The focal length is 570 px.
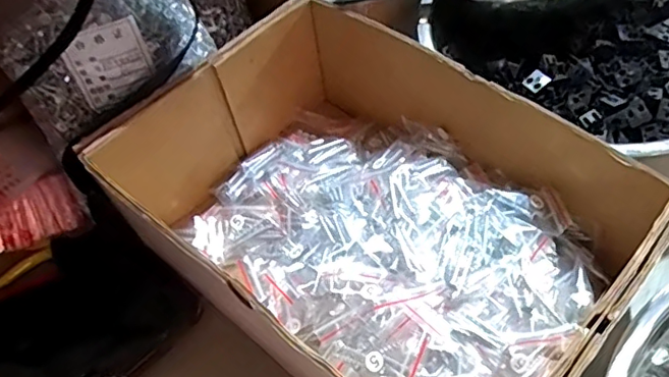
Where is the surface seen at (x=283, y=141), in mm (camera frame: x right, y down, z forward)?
(-38, -36, 449)

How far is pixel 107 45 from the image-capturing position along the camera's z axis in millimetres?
353

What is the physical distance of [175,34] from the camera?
0.385m

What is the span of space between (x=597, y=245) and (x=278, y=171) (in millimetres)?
227

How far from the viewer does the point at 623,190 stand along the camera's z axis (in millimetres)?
319

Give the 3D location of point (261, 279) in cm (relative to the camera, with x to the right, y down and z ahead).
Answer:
(-4.7, 6.1, 38.1)

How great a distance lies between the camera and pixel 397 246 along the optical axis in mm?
330

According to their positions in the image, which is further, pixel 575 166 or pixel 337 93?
pixel 337 93

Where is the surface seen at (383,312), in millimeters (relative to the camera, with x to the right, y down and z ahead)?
(27, 68, 310)

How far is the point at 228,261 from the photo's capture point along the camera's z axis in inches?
15.72

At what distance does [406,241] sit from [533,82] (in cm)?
15.3

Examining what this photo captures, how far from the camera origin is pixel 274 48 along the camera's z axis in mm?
412

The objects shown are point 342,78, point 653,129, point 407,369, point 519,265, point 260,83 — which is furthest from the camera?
point 342,78

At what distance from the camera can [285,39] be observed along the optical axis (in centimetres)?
41.6

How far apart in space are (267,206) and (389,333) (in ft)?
0.482

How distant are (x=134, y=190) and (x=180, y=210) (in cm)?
4.7

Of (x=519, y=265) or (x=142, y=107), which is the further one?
(x=142, y=107)

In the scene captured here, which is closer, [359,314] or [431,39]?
[359,314]

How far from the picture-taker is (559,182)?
35.4 cm

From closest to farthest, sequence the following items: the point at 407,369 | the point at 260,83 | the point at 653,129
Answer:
the point at 407,369, the point at 653,129, the point at 260,83

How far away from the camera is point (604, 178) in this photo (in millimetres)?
325

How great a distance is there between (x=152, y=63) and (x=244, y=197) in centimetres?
10.9
